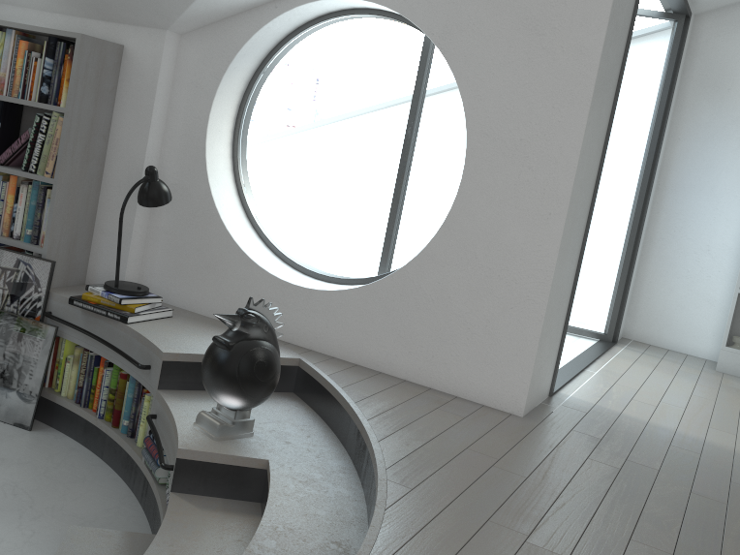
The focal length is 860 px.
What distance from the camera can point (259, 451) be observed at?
3.37m

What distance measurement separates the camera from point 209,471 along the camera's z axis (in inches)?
129

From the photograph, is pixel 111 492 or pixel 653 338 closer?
pixel 111 492

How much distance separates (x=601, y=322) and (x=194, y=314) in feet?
80.7

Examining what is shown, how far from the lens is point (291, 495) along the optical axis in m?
3.04

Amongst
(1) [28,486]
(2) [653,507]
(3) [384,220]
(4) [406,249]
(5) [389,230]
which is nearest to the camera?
(2) [653,507]

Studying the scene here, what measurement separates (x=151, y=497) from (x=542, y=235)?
2060 millimetres

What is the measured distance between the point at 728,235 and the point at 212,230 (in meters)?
3.87

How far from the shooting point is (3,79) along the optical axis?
4.47 m

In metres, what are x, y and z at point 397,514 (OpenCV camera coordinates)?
(0.08, 0.71, 2.64)

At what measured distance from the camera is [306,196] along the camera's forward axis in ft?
81.2

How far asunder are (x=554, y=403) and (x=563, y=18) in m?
1.84

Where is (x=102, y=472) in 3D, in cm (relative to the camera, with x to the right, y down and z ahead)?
(-128, 93, 411)

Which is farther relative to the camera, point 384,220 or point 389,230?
point 384,220

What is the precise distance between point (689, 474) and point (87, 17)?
380cm

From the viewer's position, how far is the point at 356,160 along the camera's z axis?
24.5 meters

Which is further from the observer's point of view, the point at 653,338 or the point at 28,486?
the point at 653,338

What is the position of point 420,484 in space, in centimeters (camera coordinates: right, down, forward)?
(17, 69, 291)

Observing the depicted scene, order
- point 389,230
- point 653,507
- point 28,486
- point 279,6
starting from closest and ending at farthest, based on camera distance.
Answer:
point 653,507 → point 28,486 → point 279,6 → point 389,230

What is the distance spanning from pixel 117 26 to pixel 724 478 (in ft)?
12.2

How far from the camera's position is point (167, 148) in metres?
4.69

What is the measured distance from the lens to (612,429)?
4.07m

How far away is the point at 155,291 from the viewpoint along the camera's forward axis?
15.7 feet
